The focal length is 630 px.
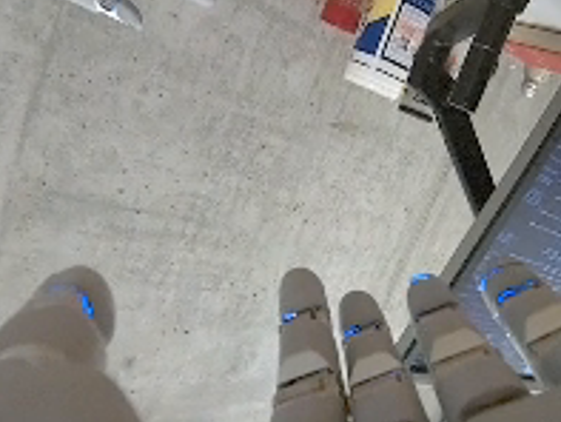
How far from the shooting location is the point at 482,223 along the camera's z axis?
2.336ft

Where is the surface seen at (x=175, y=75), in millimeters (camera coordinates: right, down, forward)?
(-187, -214, 1133)

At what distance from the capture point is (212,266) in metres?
1.344

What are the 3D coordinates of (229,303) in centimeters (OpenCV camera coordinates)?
(-11.8, 19.7, 141.5)

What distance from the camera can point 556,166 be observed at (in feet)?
2.318

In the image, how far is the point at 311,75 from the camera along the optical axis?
1.342 metres

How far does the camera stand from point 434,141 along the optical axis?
1.699 m

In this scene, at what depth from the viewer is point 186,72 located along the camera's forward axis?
3.757ft

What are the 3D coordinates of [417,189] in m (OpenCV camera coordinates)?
(0.366, -0.046, 1.718)

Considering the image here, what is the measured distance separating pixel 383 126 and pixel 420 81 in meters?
0.589

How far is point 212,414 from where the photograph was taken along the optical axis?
4.982 feet

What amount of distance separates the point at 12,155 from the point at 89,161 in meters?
0.129

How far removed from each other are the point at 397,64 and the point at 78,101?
0.534 metres

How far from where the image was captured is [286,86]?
4.282 feet

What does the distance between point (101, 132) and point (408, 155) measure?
84.8 cm

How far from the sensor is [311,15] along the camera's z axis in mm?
1289
